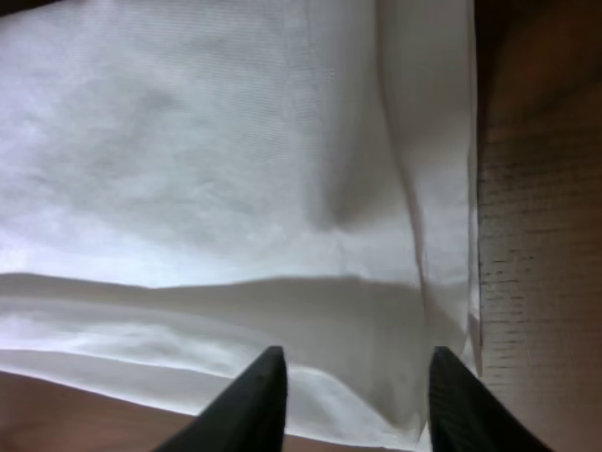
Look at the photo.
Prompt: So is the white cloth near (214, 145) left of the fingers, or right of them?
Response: Pretty sure it's left.

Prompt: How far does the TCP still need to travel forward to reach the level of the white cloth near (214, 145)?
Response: Approx. 0.054 m.

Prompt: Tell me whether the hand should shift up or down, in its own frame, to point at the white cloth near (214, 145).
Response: Move up.

